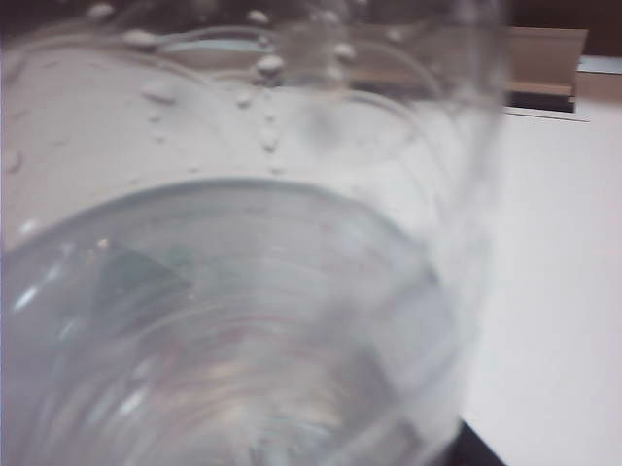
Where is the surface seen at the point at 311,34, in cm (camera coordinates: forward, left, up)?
(61.8, 0.7, 27.5)

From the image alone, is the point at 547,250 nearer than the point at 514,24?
Yes

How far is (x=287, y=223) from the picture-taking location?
42.0 centimetres

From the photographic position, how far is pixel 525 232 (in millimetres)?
275

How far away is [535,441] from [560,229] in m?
0.151

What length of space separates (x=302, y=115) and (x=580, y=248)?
0.373 m

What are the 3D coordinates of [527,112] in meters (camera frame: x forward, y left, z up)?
(0.432, -0.205, 0.116)

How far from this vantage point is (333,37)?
625 millimetres

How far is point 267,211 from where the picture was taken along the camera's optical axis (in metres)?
0.437

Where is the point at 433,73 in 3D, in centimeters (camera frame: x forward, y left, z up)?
(63.6, -16.8, 22.7)

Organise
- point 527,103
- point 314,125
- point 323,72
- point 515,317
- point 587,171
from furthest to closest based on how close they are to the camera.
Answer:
point 323,72 → point 314,125 → point 527,103 → point 587,171 → point 515,317

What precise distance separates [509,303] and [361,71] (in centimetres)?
46.8

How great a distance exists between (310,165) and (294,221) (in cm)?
9.9

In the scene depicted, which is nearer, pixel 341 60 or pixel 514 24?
pixel 514 24

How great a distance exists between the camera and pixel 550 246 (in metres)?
0.263

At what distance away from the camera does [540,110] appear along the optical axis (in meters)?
0.435

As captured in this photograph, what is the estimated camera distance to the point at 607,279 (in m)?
0.237

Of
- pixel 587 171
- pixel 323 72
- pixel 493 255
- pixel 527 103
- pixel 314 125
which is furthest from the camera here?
pixel 323 72

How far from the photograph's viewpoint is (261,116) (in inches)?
21.41

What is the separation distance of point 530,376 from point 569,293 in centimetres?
6.3

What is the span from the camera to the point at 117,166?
48.3cm

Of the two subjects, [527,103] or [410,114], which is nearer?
[527,103]

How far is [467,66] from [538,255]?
1.614 feet
